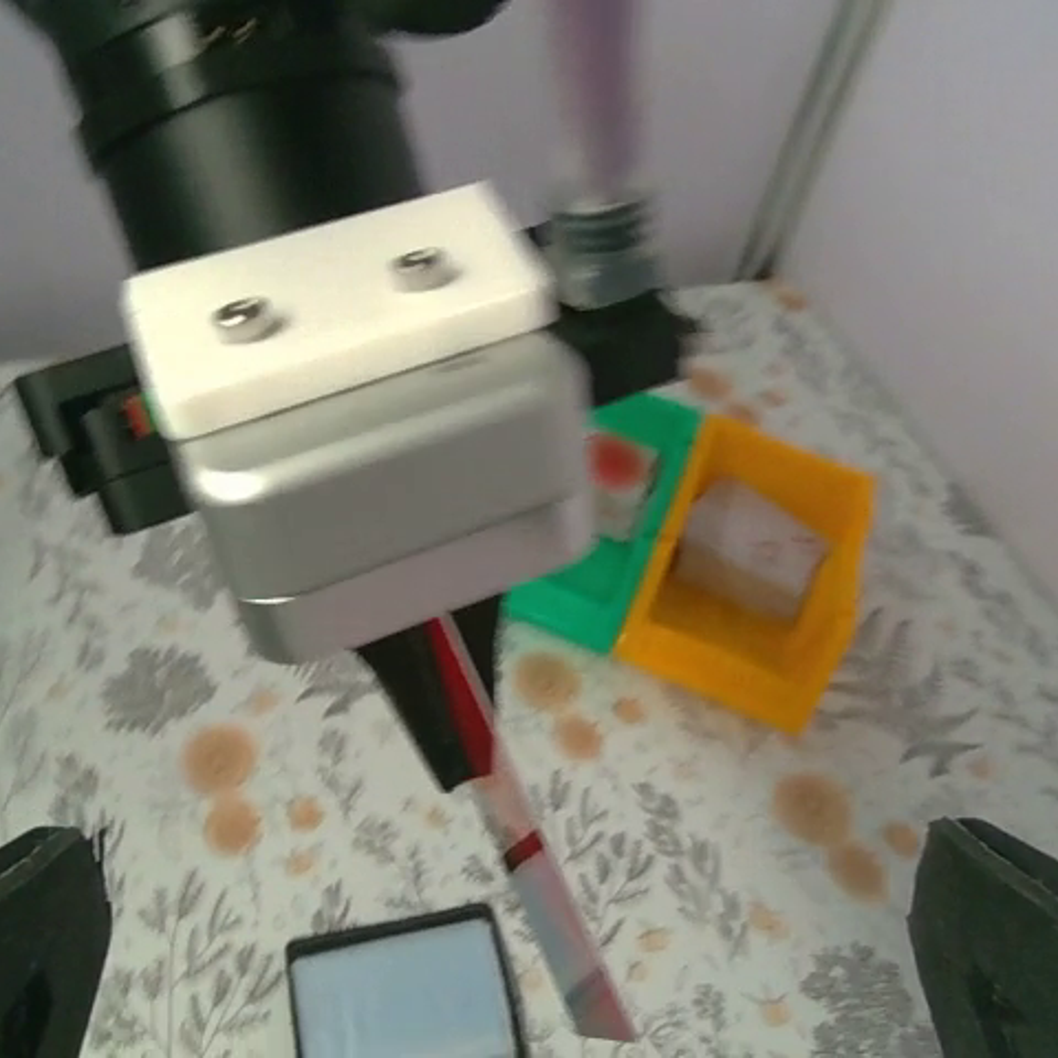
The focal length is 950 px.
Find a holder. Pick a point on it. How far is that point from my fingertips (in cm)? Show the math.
Where the fingertips would meet: at (516, 874), depth ≈ 9.5 cm
Holder: at (408, 999), depth ≈ 44.9 cm
Forward = object depth - fingertip depth = 44.9 - 9.5 = 35.4 cm
Right of the fingertips ≈ -4.4 cm
Down from the fingertips ≈ 18.6 cm
Distance = √(forward² + right² + down²) = √(35.4² + (-4.4)² + 18.6²) = 40.2 cm
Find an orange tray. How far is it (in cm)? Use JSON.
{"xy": [752, 578], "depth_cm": 61.3}
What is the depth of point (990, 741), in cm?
59.9
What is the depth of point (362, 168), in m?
0.152
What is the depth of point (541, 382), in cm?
9.3
